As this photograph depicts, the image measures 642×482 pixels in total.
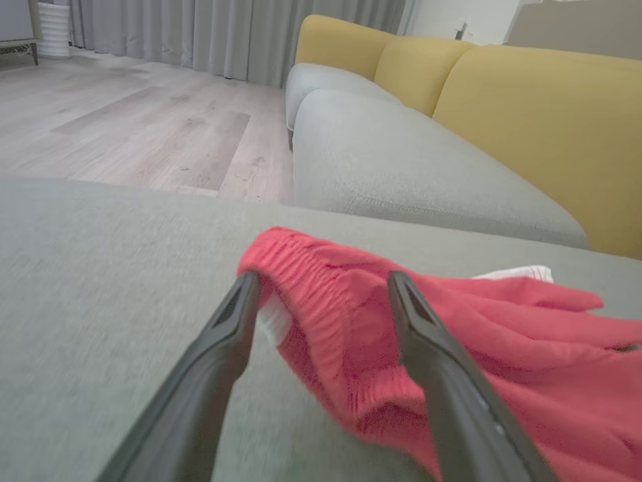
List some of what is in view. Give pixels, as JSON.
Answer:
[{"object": "elastic waistband", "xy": [322, 301]}]

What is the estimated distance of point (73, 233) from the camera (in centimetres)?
24.8

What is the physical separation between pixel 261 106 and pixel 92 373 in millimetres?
2557

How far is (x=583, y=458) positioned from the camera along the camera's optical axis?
142 mm

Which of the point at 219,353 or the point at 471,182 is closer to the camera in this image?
the point at 219,353

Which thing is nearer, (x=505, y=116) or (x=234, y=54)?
(x=505, y=116)

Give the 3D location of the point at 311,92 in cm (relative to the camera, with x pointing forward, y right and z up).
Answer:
(139.9, -3.8, 62.2)

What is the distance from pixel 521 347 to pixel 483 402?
13.7 cm

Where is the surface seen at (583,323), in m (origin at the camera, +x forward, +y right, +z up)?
(0.220, 0.183, -0.057)

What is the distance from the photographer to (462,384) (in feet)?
0.219

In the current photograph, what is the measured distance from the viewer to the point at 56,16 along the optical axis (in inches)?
89.64

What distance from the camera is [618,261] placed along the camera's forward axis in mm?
452

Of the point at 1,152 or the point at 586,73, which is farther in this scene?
the point at 1,152

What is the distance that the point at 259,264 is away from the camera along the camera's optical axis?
11.3 centimetres

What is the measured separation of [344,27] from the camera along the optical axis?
241.8cm

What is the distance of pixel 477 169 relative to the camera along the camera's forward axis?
2.380ft

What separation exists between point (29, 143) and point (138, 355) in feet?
4.787

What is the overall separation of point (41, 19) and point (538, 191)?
10.394ft
